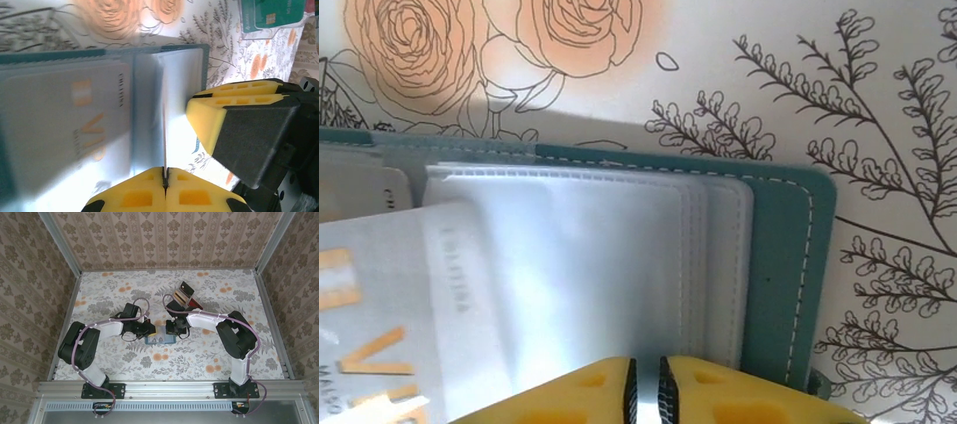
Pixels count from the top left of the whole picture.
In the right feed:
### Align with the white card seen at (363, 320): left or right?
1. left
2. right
1. left

